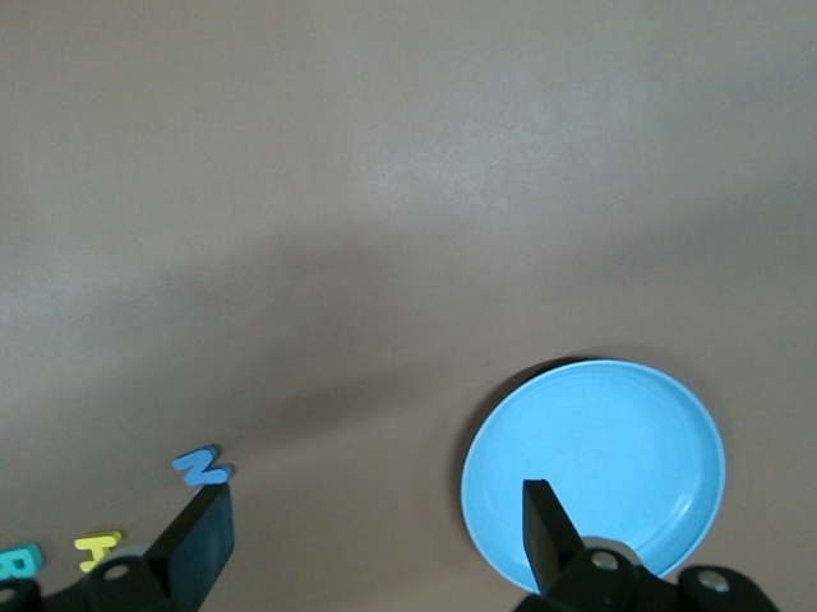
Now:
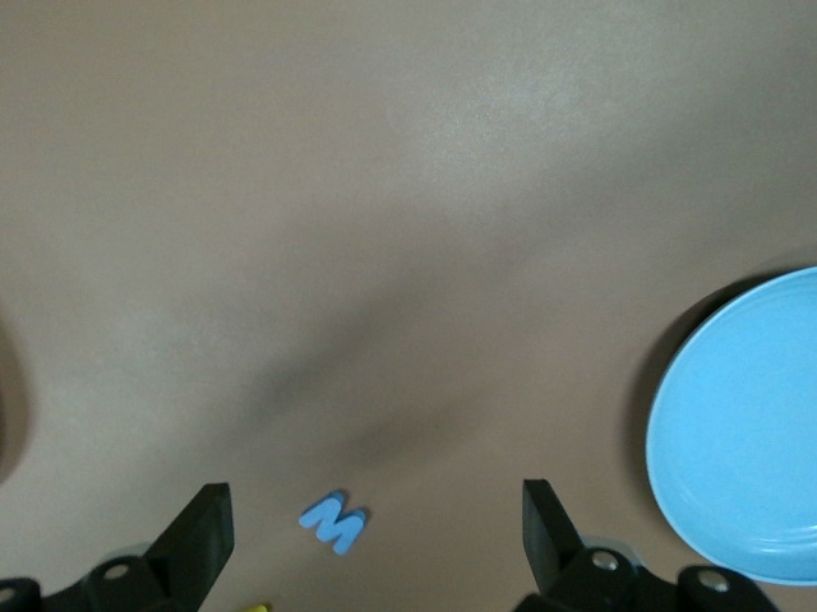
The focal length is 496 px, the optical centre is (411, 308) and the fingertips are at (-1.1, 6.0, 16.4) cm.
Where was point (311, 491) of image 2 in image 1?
[191, 441]
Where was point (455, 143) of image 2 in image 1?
[381, 193]
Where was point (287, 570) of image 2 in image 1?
[150, 504]
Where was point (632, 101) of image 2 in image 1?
[520, 202]
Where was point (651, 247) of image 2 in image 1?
[509, 314]
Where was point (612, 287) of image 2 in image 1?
[472, 337]
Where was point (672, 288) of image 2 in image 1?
[517, 349]
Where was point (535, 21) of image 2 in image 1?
[463, 122]
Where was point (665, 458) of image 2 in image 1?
[478, 481]
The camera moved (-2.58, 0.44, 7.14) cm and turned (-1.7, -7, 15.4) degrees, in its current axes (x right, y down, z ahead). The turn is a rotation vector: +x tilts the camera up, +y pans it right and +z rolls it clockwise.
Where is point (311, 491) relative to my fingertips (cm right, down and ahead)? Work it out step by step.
Same point in image 1: (191, 441)
Lens distortion: small
Corrected for the turn = (191, 441) rotated by (1.7, 7, -15.4) degrees = (299, 464)
Disparity in y = 464 - 491 = -27 px
Pixels from centre = 464 - 308 = 156 px
Depth = (focal length * move down - pixels from centre * move ahead) / disparity = (496 * 0.44 - 156 * 7.14) / (-27) = (218.24 - 1113.84) / (-27) = -895.6 / (-27) = 33.2 cm
Right of the camera = (x - centre x) * depth / focal length = (311 - 411) * 33.2 / 496 = -6.7 cm
Down from the camera = (y - centre y) * depth / focal length = (491 - 308) * 33.2 / 496 = 12.2 cm
Offset = (right, down, depth) - fingertips = (-6.7, 12.2, 33.2) - (-1.1, 6.0, 16.4) = (-5.6, 6.2, 16.8) cm
Would closing now pinch that exact spot? no
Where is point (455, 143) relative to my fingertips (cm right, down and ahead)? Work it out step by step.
Same point in image 1: (381, 193)
Lens distortion: small
Corrected for the turn = (381, 193) rotated by (1.7, 7, -15.4) degrees = (409, 182)
Disparity in x = 409 - 455 = -46 px
Pixels from centre = 409 - 411 = -2 px
Depth = (focal length * move right - pixels from centre * move ahead) / disparity = (496 * (-2.58) - (-2) * 7.14) / (-46) = (-1279.68 - (-14.28)) / (-46) = -1265.4 / (-46) = 27.5 cm
Right of the camera = (x - centre x) * depth / focal length = (455 - 411) * 27.5 / 496 = 2.4 cm
Down from the camera = (y - centre y) * depth / focal length = (143 - 308) * 27.5 / 496 = -9.1 cm
Offset = (right, down, depth) - fingertips = (2.4, -9.1, 27.5) - (-1.1, 6.0, 16.4) = (3.5, -15.1, 11.1) cm
Would closing now pinch that exact spot? no
